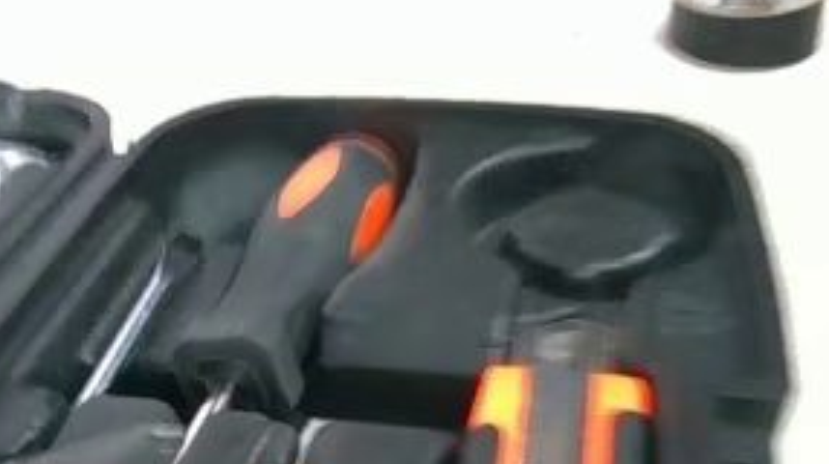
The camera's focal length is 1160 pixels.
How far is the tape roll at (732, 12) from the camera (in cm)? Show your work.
True span ≈ 4.2 cm
Endpoints: (674, 3), (817, 25)
Span in the image = √((817 − 674)² + (25 − 3)²) = 145 px
Depth = focal length × true span / span in the image = 1160 × 4.2 / 145 = 33.6 cm
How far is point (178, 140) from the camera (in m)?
0.260
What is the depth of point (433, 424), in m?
0.204
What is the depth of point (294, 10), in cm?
38.8
